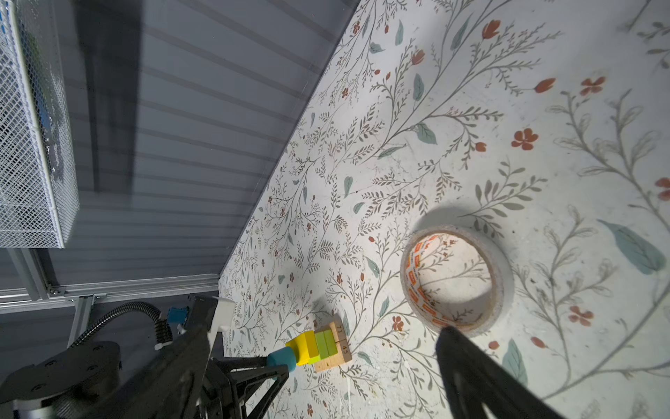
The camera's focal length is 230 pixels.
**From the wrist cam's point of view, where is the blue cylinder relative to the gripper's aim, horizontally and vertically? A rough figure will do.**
Left 2 inches, down 8 inches.

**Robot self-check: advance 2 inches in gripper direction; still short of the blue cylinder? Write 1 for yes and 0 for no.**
1

